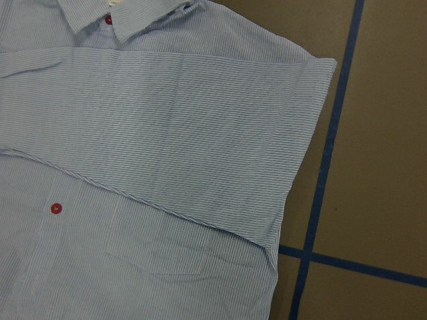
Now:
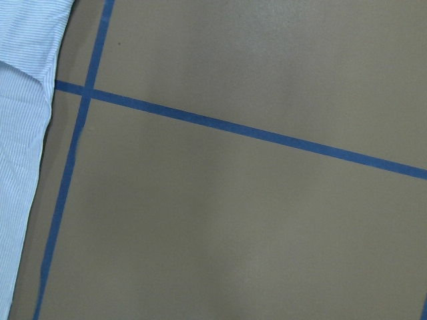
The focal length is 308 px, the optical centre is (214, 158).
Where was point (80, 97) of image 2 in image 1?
[299, 260]
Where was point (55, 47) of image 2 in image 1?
[280, 218]
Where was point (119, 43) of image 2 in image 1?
[335, 209]
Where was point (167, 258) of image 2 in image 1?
out of view
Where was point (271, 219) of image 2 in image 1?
out of view
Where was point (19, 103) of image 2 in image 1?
[245, 267]
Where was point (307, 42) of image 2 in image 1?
out of view
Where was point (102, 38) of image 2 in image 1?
[318, 205]
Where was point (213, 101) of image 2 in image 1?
out of view
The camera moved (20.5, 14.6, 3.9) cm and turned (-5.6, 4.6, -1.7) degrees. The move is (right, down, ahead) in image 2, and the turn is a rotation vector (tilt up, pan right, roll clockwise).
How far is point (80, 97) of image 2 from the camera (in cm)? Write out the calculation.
In image 1: (299, 260)
Lens distortion: small
Corrected for the turn = (299, 260) rotated by (5.6, -4.6, 1.7) degrees = (269, 228)
Parallax in x = 269 - 80 = 189 px
Pixels from centre = 269 - 214 = 55 px
Depth = (focal length · move right - pixels from centre · move ahead) / parallax = (308 · 20.5 - 55 · 3.9) / 189 = (6314 - 214.5) / 189 = 6099.5 / 189 = 32.3 cm
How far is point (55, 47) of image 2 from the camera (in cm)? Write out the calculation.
In image 1: (280, 218)
Lens distortion: small
Corrected for the turn = (280, 218) rotated by (5.6, -4.6, 1.7) degrees = (252, 188)
Parallax in x = 252 - 55 = 197 px
Pixels from centre = 252 - 214 = 38 px
Depth = (focal length · move right - pixels from centre · move ahead) / parallax = (308 · 20.5 - 38 · 3.9) / 197 = (6314 - 148.2) / 197 = 6165.8 / 197 = 31.3 cm
